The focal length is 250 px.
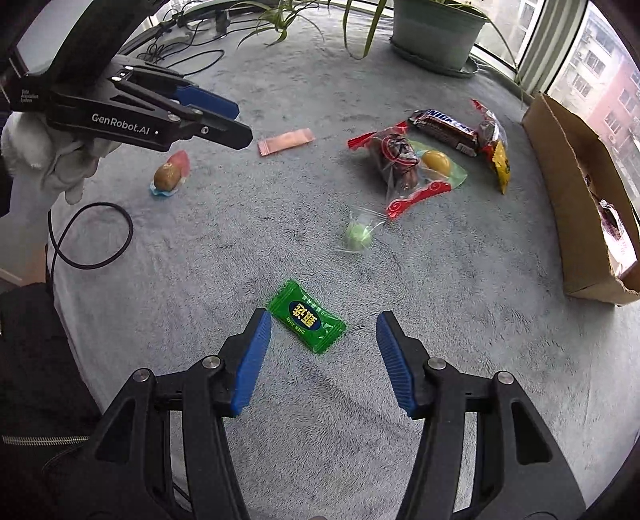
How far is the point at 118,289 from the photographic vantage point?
0.528ft

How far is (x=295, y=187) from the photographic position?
0.19 metres

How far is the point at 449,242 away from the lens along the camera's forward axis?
16.8 cm

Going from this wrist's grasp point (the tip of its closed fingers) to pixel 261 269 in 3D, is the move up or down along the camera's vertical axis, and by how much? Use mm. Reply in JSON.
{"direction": "up", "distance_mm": 25}

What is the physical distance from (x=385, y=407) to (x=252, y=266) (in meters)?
0.13

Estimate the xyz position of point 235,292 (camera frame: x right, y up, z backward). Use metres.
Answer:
(-0.058, -0.027, -0.159)

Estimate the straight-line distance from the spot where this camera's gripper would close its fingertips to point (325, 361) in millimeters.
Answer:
33

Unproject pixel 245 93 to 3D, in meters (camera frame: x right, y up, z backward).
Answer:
(-0.092, 0.192, -0.241)

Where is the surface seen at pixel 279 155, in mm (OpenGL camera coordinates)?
(-37, 84, -200)

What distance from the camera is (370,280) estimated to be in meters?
0.16

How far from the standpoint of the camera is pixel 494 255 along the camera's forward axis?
163 millimetres

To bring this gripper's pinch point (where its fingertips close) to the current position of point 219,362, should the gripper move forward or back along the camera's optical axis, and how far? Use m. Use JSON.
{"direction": "back", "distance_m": 0.056}

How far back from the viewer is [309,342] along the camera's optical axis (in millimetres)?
144

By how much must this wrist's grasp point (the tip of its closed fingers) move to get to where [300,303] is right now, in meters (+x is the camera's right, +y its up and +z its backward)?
(-0.014, 0.005, -0.022)

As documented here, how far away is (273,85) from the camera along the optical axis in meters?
0.24

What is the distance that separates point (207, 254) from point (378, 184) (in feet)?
0.47

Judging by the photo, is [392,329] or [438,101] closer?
[392,329]

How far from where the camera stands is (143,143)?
3.51 inches

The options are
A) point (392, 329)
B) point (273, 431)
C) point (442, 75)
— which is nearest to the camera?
point (392, 329)

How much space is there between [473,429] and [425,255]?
0.454ft

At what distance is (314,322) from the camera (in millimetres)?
146

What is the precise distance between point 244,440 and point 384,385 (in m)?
0.10

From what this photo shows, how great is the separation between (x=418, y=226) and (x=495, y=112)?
242 mm

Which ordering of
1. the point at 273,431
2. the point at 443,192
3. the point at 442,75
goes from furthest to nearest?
the point at 442,75 > the point at 443,192 > the point at 273,431

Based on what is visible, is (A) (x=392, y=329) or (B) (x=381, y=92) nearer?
(A) (x=392, y=329)

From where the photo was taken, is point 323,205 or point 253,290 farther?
point 323,205

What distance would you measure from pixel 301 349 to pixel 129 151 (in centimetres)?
31.0
